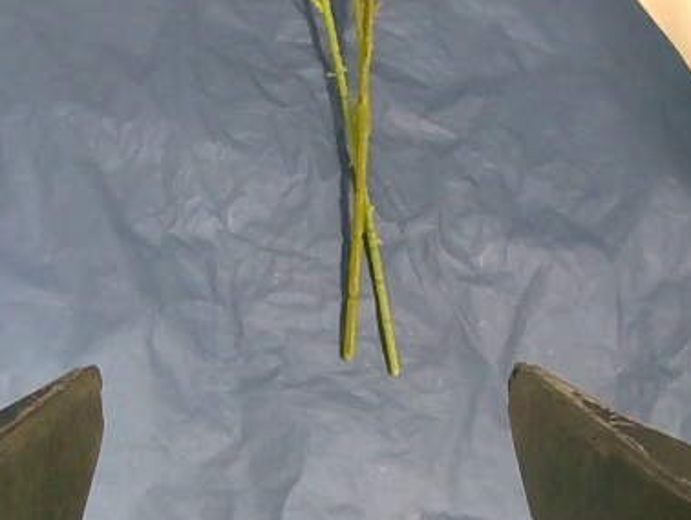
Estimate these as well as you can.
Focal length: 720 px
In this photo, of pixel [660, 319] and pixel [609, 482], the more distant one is pixel [660, 319].
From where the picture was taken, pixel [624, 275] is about 46.3 cm away.
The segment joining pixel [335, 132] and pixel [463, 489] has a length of 21.2 cm.
